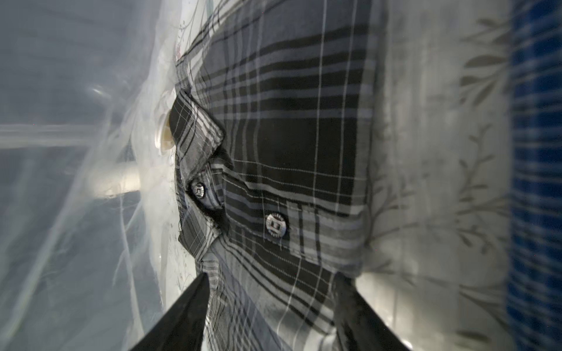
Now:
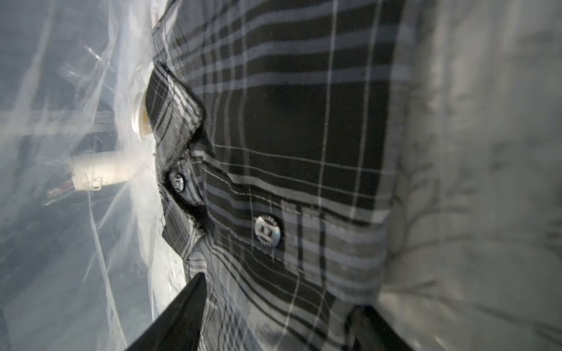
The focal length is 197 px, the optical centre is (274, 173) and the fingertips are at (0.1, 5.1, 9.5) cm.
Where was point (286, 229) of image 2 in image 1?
[290, 223]
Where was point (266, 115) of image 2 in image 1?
[274, 139]
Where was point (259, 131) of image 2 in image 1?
[268, 150]
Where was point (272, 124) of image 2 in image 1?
[278, 145]
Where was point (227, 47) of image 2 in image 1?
[245, 88]
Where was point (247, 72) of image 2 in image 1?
[260, 107]
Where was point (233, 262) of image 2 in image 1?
[245, 255]
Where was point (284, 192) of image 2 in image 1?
[288, 194]
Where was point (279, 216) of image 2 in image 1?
[285, 213]
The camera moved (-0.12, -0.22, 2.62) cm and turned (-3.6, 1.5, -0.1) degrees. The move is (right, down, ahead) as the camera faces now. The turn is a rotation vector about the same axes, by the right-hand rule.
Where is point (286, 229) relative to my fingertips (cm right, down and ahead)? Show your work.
In image 1: (290, 223)
Lens distortion: small
Without the rotation = (290, 223) rotated by (3.6, -1.5, 0.1) degrees = (285, 210)
Shift in y = 210 - 229 = -19 px
Pixels from centre = 210 - 173 = 37 px
Depth = (focal length * move down - pixels from centre * move ahead) / shift = (197 * (-0.22) - 37 * 2.62) / (-19) = (-43.34 - 96.94) / (-19) = -140.28 / (-19) = 7.4 cm
Right of the camera = (x - centre x) * depth / focal length = (286 - 274) * 7.4 / 197 = 0.5 cm
Down from the camera = (y - centre y) * depth / focal length = (229 - 173) * 7.4 / 197 = 2.1 cm
From the fingertips = (right, down, depth) - fingertips = (0.5, 2.1, 7.4) - (0.1, 5.1, 9.5) = (0.4, -3.0, -2.1) cm
Between the fingers? no
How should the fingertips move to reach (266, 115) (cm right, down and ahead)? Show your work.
In image 1: (274, 139)
Lens distortion: small
Without the rotation = (274, 139) rotated by (3.6, -1.5, 0.1) degrees = (269, 126)
Shift in y = 126 - 115 = 11 px
Pixels from centre = 126 - 173 = -47 px
Depth = (focal length * move down - pixels from centre * move ahead) / shift = (197 * (-0.22) - (-47) * 2.62) / 11 = (-43.34 - (-123.14)) / 11 = 79.8 / 11 = 7.3 cm
Right of the camera = (x - centre x) * depth / focal length = (266 - 274) * 7.3 / 197 = -0.3 cm
Down from the camera = (y - centre y) * depth / focal length = (115 - 173) * 7.3 / 197 = -2.1 cm
From the fingertips = (right, down, depth) - fingertips = (-0.3, -2.1, 7.3) - (0.1, 5.1, 9.5) = (-0.4, -7.2, -2.2) cm
Between the fingers? no
